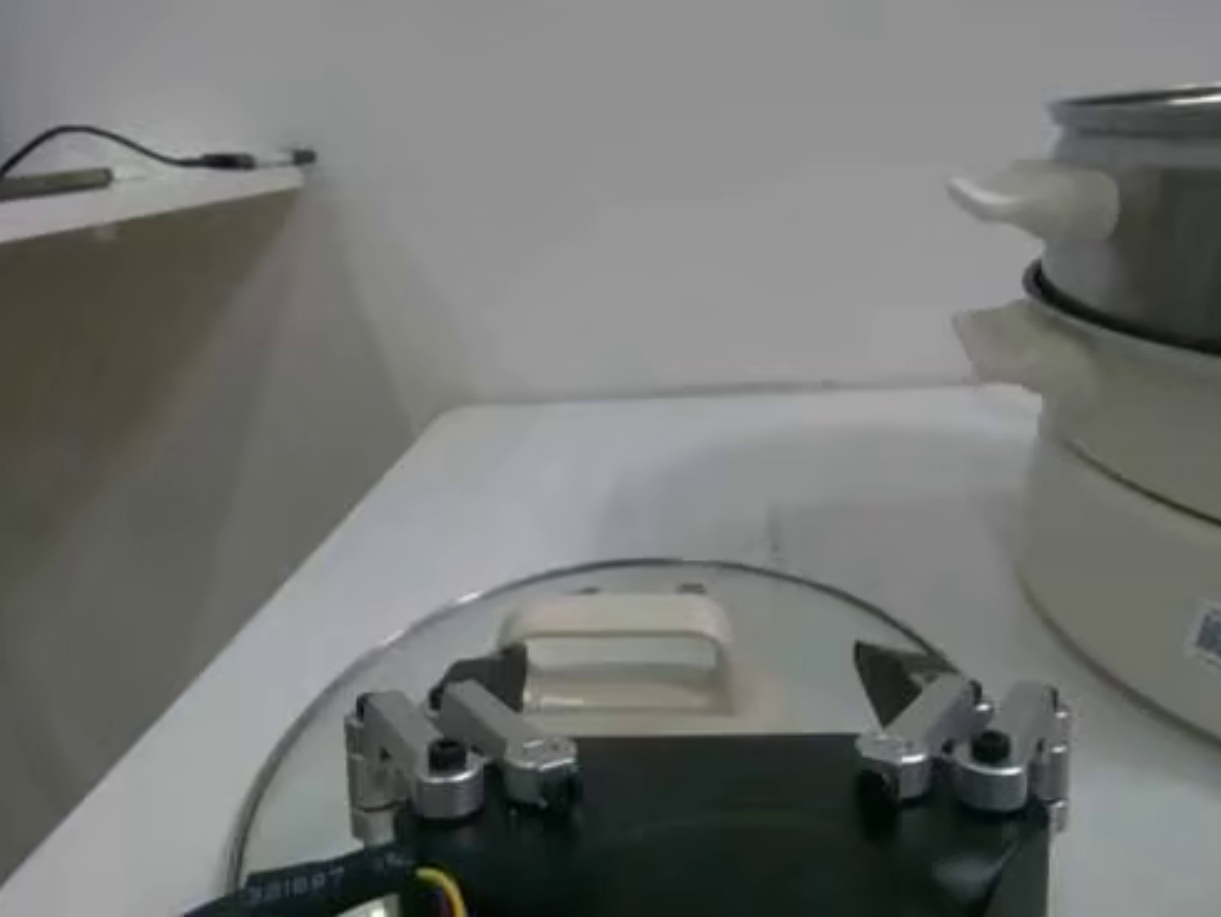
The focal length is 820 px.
How far does the white handle seen at (1055, 198) extend at its longest? Report lengths in cm. -> 6.6
Find the depth of the white handle seen at (1055, 198). Report lengths in cm. -> 29.0
